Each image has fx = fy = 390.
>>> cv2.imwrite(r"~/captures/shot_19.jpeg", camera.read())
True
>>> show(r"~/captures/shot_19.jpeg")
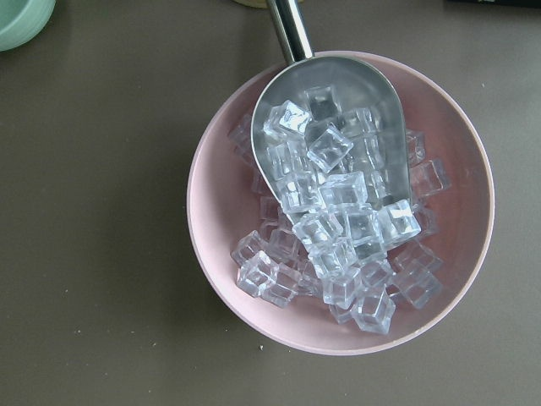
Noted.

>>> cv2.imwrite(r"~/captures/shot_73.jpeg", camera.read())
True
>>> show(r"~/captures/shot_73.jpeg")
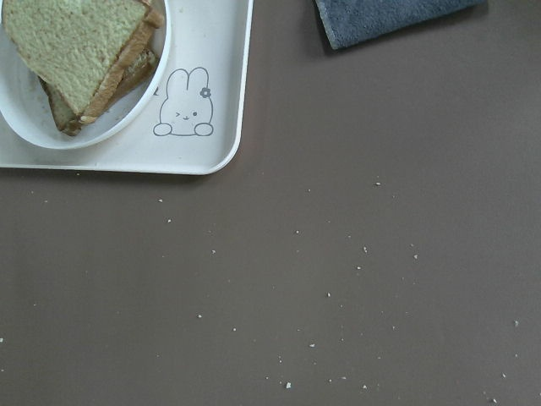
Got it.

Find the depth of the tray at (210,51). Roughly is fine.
0.35 m or so.
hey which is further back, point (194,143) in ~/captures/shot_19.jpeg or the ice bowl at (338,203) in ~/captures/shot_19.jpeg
That would be point (194,143) in ~/captures/shot_19.jpeg.
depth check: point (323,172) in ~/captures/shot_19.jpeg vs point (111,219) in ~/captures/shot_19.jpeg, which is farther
That's point (111,219) in ~/captures/shot_19.jpeg.
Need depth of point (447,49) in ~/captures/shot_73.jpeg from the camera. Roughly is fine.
Roughly 0.30 m.
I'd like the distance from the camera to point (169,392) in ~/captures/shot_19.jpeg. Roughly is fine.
About 0.36 m from the camera.
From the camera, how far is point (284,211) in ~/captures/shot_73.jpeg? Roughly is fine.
Looks like 0.32 m.
